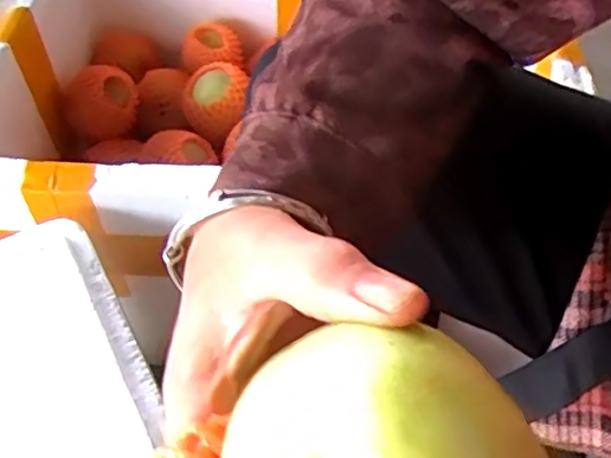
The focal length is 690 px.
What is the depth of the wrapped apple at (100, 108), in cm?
76.0
